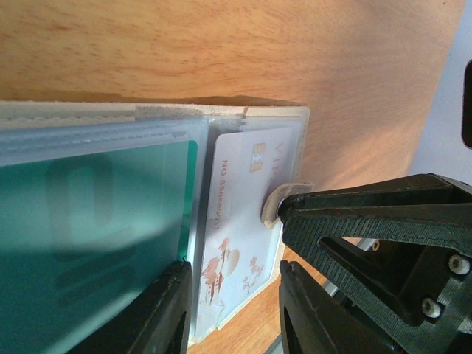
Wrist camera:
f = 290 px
If the robot grabbed at the view's centre and missed the card holder at (105, 182), on which side of the card holder at (105, 182) did that attempt land, right or left?
Options: left | right

right

Stitching this image onto the right end of a panorama, would the card holder at (105, 182) sit nearer the stitch line than the far edge?
Options: no | yes

yes

Which side edge of the image, right or left, would the teal credit card at (94, 224) reach if pushed sideways along the longest route out?
Options: right | left

right

